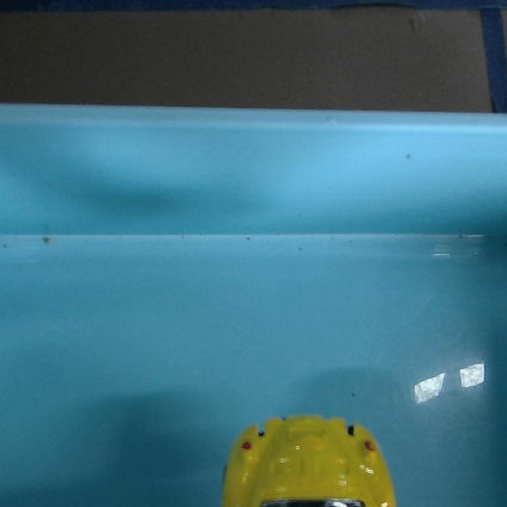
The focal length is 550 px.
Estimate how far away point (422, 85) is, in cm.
25.0
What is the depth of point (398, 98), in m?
0.248
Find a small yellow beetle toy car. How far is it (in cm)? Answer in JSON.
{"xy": [309, 502], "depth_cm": 13.5}
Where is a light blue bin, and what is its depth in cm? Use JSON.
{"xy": [115, 287], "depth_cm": 22.5}
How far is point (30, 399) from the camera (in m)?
0.217
